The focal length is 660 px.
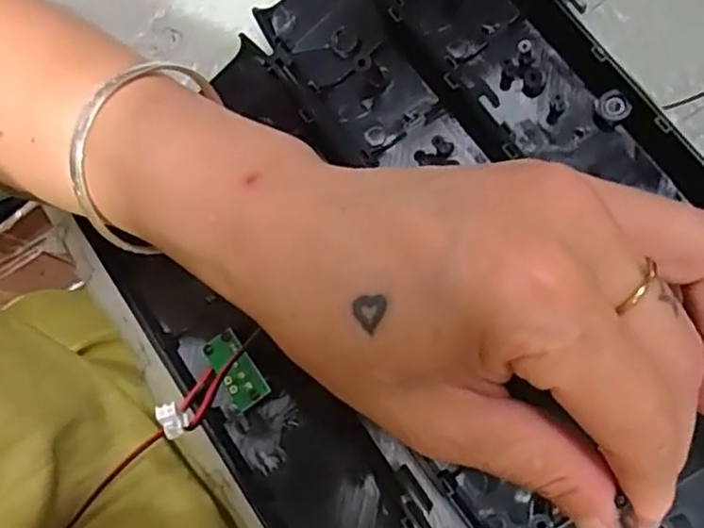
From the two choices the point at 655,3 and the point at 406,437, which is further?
the point at 655,3

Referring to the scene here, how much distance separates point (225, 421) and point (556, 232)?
0.181 meters

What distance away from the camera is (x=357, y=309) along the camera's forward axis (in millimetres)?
140

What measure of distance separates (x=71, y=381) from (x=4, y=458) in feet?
0.195

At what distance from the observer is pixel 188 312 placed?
0.278 m

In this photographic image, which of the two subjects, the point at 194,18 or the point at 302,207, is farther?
the point at 194,18

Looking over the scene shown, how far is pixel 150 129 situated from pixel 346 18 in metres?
0.134

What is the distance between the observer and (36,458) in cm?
20.1

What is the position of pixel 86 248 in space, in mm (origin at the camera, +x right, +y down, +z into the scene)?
(-118, -7, 292)

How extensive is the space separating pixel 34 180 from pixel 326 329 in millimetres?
120

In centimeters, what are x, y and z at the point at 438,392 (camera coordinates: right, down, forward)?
(1.9, 2.8, 14.4)

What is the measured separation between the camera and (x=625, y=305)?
137 millimetres

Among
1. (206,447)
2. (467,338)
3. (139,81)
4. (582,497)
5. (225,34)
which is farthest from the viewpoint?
(225,34)

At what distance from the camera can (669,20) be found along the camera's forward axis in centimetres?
27.8

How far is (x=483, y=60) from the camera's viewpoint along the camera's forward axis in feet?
0.927

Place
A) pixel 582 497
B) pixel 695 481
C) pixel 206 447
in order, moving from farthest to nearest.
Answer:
pixel 206 447 → pixel 695 481 → pixel 582 497

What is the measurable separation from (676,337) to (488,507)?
5.53 inches

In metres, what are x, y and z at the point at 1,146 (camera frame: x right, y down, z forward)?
(-0.107, -0.036, 0.200)

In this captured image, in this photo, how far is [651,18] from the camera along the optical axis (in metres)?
0.279

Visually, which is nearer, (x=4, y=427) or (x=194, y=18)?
(x=4, y=427)

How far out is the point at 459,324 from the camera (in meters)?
0.127

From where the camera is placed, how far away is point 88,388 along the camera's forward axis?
255mm

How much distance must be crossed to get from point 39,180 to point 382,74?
0.477 feet
